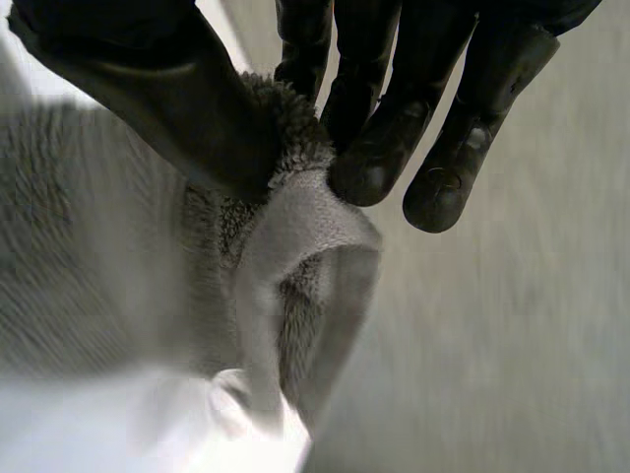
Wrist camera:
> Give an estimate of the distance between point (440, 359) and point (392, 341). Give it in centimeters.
about 8.5 cm
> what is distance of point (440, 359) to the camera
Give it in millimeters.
about 656 mm
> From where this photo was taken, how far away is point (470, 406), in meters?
about 0.666 m
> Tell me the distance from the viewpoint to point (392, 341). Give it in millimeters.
about 675 mm
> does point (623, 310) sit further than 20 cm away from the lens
yes
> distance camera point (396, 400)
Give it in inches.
about 27.9 in
